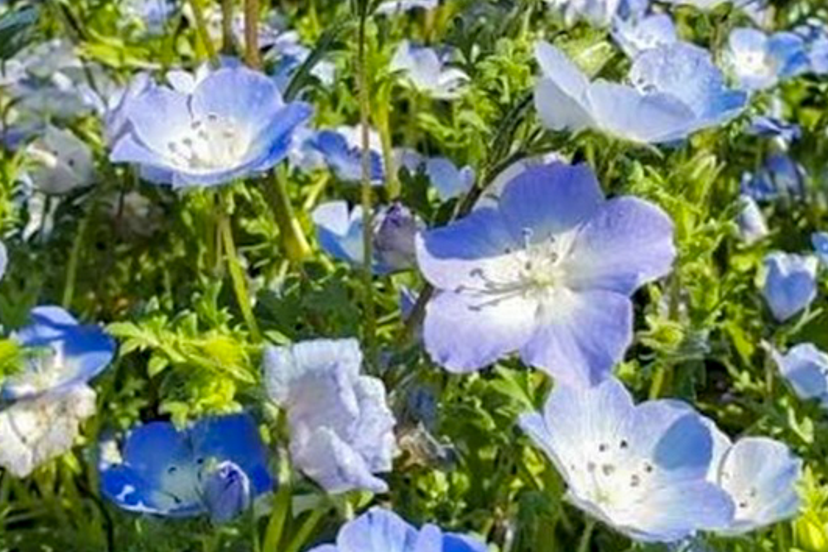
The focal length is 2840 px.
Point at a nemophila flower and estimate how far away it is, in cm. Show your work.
Location: (541, 275)
Opposite edges: (426, 322), (669, 222)
Size in the image = √((669 − 426)² + (322 − 222)²) = 263 px
Actual size ≈ 3.4 cm
Depth = focal length × actual size / size in the image = 2840 × 3.4 / 263 = 36.7 cm
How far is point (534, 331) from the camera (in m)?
0.36
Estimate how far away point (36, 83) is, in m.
0.54
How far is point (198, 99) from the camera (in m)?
0.41
